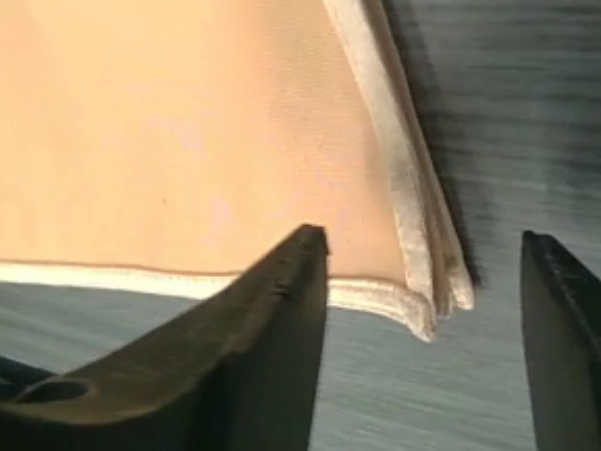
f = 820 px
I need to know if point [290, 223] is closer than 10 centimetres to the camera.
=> No.
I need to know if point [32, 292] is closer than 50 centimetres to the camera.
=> Yes.
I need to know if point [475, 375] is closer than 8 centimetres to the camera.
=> No.
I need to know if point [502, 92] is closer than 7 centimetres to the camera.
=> No.
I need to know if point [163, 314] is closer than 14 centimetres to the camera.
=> No.
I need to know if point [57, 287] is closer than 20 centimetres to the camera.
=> No.
